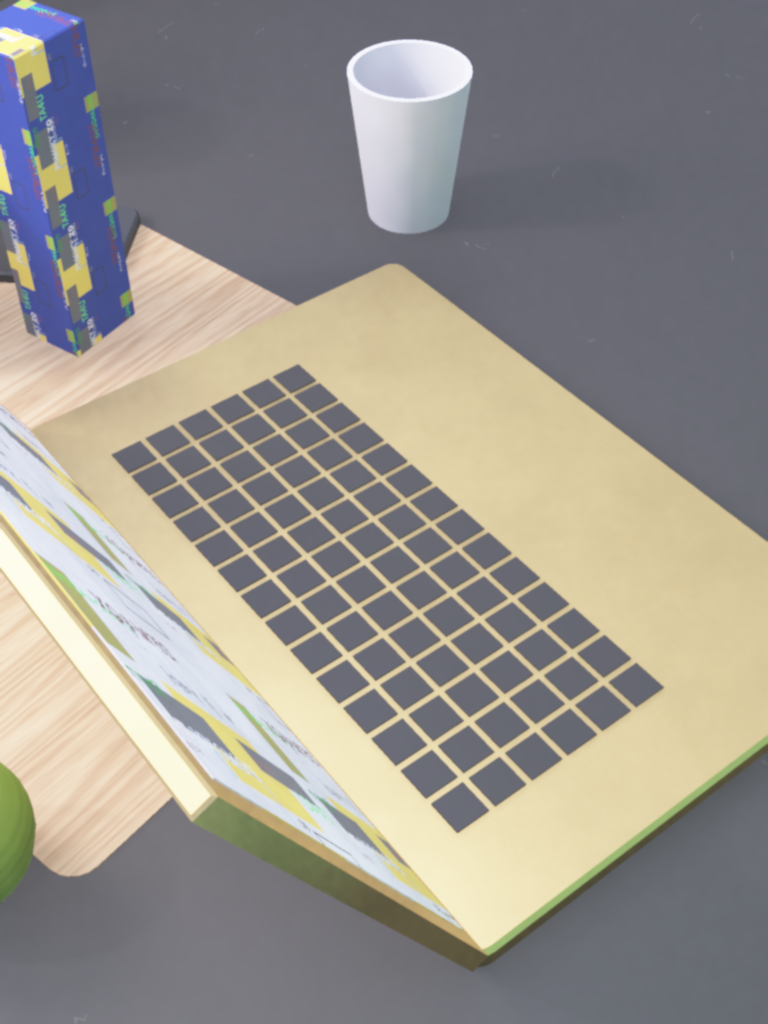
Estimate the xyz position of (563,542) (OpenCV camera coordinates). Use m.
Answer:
(0.082, 0.014, 0.615)

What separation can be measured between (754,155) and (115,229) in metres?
0.418

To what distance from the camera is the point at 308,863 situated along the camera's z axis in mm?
347

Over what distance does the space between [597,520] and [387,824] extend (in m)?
0.187

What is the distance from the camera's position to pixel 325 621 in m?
0.582

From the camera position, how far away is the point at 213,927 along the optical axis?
0.499 meters

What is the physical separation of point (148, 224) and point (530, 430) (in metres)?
0.293

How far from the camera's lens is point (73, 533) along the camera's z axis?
467 millimetres

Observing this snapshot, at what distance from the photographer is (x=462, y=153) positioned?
869mm

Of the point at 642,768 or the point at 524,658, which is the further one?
the point at 524,658

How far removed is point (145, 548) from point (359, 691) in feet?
0.418

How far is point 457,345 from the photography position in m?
0.714

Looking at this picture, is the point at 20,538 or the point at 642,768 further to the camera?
the point at 642,768

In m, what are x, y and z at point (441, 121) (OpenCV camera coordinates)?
(0.032, -0.217, 0.749)

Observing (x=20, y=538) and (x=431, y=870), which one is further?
(x=431, y=870)

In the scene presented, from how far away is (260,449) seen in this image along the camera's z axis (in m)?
0.657

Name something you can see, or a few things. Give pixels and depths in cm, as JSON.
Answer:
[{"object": "box", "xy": [58, 182], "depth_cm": 65.8}, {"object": "cup", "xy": [409, 129], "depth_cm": 74.8}]

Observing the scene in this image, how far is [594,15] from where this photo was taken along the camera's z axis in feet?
3.283
